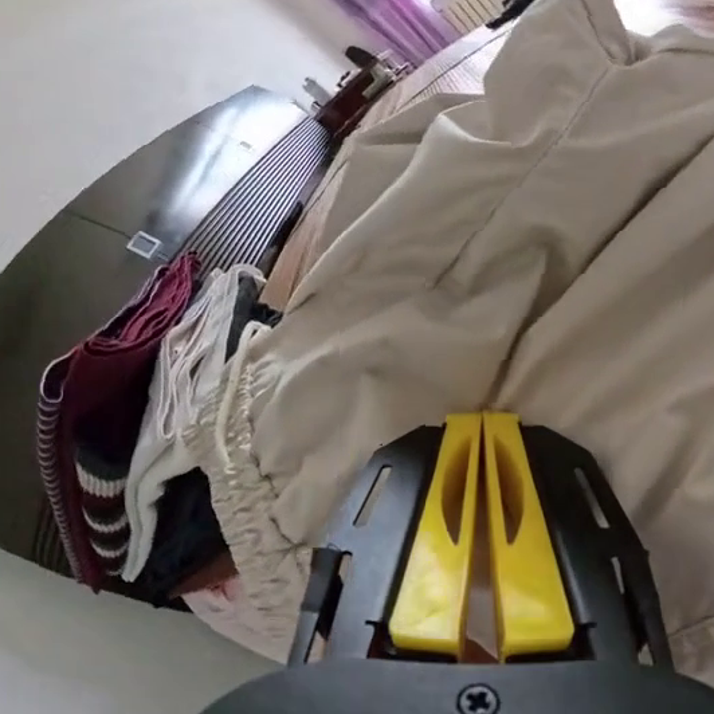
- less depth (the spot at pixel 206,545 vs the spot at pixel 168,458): spot at pixel 168,458
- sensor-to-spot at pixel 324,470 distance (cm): 24.3
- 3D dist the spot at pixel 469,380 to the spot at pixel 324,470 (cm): 10.9
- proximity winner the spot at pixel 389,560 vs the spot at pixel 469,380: spot at pixel 389,560
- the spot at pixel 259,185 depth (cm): 176.0
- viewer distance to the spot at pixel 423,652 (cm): 5.5
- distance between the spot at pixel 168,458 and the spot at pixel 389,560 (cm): 40.9
